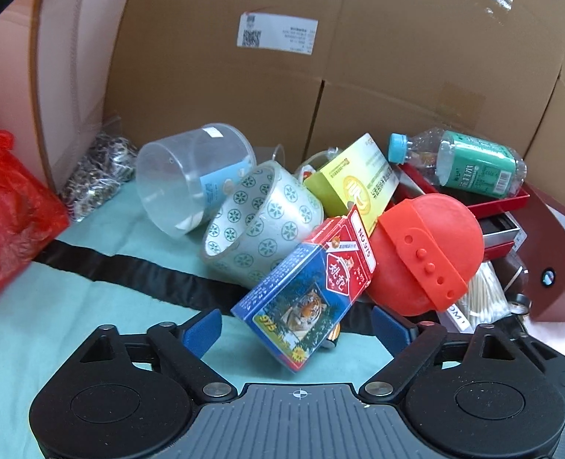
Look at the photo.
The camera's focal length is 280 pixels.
Q1. Is distance camera to the surface at x=383, y=91 smaller than 50 cm?
A1. yes

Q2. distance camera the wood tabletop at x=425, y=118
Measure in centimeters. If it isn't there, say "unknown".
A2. unknown

Q3. Is a card box in the frame?
A3. yes

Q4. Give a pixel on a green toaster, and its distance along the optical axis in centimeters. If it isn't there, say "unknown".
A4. unknown

